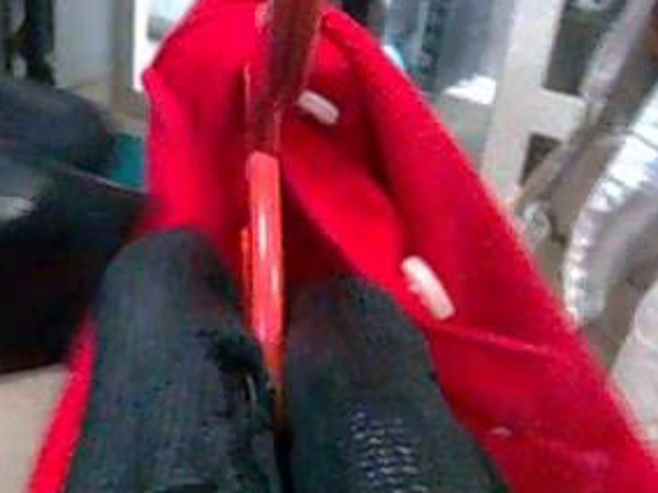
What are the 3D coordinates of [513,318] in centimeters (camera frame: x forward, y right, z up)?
(12.5, 2.3, -0.9)

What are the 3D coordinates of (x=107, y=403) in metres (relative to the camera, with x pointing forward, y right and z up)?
(0.065, -0.016, -0.011)

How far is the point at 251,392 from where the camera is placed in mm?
67

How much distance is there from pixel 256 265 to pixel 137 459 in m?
0.034

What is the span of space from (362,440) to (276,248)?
3.3 cm

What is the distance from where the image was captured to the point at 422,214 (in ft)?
0.420

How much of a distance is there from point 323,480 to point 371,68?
76mm

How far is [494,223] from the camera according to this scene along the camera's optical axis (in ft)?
0.409

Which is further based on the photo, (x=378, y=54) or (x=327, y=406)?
(x=378, y=54)

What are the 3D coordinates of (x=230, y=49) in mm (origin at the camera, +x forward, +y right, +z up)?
(118, -13, 25)

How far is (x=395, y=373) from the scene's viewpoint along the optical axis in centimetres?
7.2

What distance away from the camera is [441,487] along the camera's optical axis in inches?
2.46

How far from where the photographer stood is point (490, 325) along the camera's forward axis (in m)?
0.124

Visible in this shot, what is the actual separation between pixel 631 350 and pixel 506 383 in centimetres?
55.5

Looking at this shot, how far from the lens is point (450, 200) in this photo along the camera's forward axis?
0.127 metres

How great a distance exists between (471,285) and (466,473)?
0.201 ft

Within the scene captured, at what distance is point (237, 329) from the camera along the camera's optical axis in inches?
2.90

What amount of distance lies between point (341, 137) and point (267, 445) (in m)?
0.072

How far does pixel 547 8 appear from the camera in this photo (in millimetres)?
1251

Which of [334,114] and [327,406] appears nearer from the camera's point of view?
[327,406]
